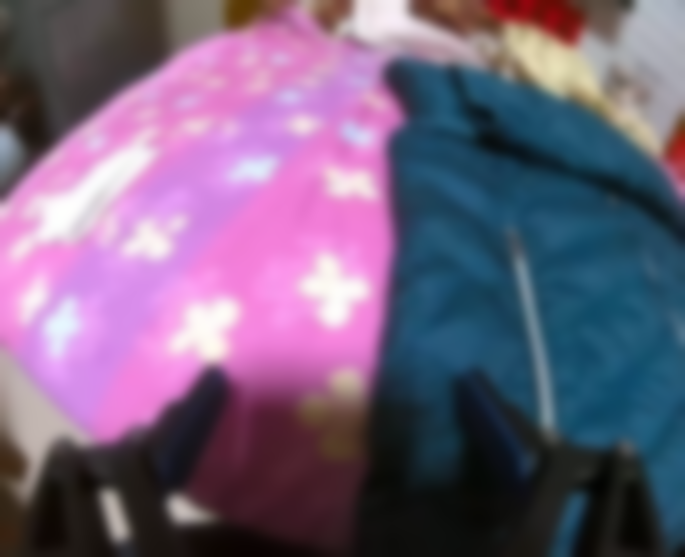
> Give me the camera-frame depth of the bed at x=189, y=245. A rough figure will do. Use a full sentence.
The camera is separated from the bed at x=189, y=245 by 18 cm.
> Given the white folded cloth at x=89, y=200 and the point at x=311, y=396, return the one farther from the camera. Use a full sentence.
Comparing how far the white folded cloth at x=89, y=200 and the point at x=311, y=396 are from the camera, the farther is the white folded cloth at x=89, y=200.
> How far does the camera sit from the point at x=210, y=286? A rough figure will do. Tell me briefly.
The camera depth at the point at x=210, y=286 is 16 cm.
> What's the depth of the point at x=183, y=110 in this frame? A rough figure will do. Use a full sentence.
From the viewpoint of this photo, the point at x=183, y=110 is 31 cm away.
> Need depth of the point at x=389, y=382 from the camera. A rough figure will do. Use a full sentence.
Relative to the camera, the point at x=389, y=382 sits at a depth of 12 cm.
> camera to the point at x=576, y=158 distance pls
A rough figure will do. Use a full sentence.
The point at x=576, y=158 appears at a camera distance of 23 cm.
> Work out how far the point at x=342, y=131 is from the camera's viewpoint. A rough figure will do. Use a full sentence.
The estimated depth of the point at x=342, y=131 from the camera is 27 cm.
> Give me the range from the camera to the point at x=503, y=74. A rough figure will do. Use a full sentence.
From where the picture was taken, the point at x=503, y=74 is about 61 cm away.
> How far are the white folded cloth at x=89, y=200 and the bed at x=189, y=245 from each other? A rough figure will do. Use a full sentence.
The 3D distance between the white folded cloth at x=89, y=200 and the bed at x=189, y=245 comes to 14 cm.
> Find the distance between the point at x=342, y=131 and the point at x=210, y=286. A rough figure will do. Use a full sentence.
The real-world distance between the point at x=342, y=131 and the point at x=210, y=286 is approximately 20 cm.
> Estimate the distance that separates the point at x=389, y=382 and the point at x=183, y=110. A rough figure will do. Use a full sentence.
The point at x=183, y=110 lies at a distance from the point at x=389, y=382 of about 39 cm.
